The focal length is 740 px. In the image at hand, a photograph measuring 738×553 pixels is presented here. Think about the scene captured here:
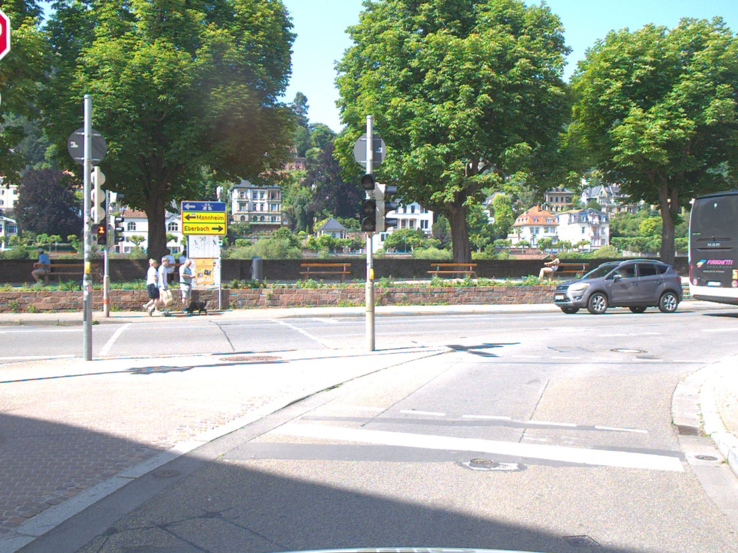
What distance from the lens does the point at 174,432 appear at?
692 cm

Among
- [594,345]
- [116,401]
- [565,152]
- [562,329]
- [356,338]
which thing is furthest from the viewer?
[565,152]

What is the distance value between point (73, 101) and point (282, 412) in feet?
70.0

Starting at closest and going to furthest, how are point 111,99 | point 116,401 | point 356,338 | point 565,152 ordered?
point 116,401 → point 356,338 → point 111,99 → point 565,152

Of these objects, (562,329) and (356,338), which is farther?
(562,329)

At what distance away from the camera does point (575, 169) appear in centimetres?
3484

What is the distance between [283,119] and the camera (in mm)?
29622

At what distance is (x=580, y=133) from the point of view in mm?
39842

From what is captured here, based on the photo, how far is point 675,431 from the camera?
7606mm

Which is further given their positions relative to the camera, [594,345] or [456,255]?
[456,255]

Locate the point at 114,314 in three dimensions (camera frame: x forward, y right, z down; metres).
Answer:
(24.14, -8.23, 1.16)

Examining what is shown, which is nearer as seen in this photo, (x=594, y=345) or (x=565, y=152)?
(x=594, y=345)

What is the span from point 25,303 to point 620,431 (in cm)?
2149

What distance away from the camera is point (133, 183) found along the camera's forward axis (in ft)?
92.8

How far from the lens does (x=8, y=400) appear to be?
8.69m

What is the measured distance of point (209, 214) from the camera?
84.1 feet

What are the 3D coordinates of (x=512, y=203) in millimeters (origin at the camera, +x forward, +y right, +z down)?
(32935, 6377, -3096)

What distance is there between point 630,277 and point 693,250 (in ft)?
9.02

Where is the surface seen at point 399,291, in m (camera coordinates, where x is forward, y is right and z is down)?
(27.63, 1.12, 0.52)

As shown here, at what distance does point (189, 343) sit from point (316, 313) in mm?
8679

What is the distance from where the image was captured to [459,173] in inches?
1293

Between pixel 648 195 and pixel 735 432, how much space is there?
39.7 meters

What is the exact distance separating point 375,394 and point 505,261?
31729 mm
